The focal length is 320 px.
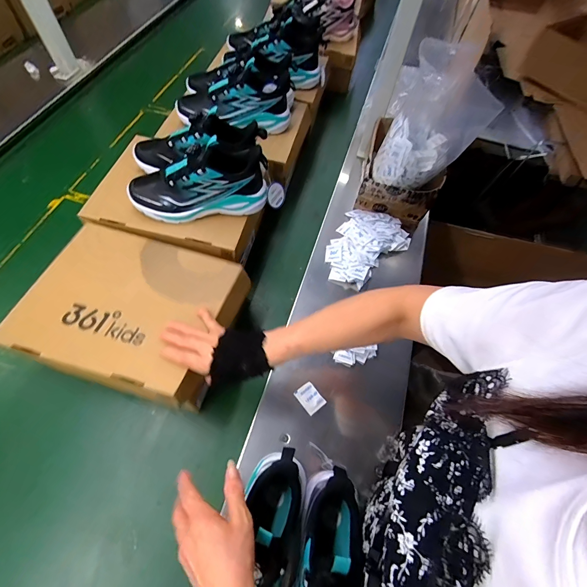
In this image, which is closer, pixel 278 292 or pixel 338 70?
pixel 278 292

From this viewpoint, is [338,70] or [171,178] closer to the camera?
[171,178]

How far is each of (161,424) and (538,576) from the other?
1.668 feet

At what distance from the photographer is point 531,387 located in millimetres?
205

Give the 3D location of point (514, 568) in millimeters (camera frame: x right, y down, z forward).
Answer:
(114, 142, 164)

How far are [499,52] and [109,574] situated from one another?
1686mm

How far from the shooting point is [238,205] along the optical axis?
22.61 inches

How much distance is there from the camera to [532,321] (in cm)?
22.7

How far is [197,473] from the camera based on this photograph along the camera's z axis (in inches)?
19.61

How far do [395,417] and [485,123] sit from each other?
822mm

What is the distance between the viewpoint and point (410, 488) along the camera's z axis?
24.8 centimetres

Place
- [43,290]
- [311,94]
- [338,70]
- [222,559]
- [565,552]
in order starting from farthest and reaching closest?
[338,70]
[311,94]
[43,290]
[222,559]
[565,552]

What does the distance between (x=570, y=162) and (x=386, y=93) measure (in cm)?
49.0

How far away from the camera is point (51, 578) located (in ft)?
1.42

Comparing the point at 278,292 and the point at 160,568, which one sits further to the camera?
the point at 278,292

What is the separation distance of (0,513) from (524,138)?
141.0 centimetres

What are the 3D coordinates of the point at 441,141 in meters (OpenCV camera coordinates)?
(0.309, -0.318, 0.661)

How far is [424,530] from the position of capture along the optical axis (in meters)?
0.23

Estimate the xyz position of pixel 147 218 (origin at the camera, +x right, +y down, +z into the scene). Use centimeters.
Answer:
(-26.6, -13.7, 57.8)

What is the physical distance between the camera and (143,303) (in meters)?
0.50

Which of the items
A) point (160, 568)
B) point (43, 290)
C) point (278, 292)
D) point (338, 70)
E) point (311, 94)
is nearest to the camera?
point (160, 568)

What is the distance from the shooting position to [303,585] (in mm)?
346

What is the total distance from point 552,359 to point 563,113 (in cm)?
108.1
